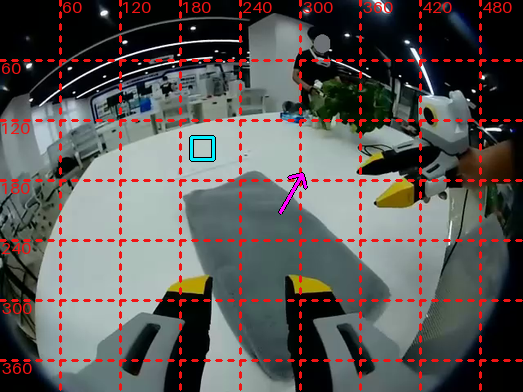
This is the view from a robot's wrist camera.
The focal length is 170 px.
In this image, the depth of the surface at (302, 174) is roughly 43 cm.
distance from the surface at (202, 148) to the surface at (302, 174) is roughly 37 cm
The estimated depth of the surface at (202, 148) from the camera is 58 cm.
